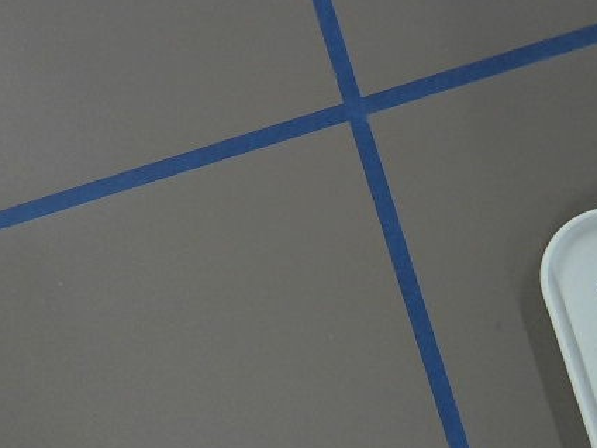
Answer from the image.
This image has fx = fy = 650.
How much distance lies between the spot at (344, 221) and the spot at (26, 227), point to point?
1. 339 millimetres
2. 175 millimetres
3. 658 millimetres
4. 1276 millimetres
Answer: 2.
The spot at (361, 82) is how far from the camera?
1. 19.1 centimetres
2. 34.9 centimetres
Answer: 2.
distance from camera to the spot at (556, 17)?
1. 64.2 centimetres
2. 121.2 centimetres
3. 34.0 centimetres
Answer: 3.
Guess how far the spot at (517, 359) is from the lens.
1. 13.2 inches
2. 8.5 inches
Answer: 1.
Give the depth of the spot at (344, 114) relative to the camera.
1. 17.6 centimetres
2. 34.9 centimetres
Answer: 2.
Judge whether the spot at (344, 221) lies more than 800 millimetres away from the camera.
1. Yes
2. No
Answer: 2.
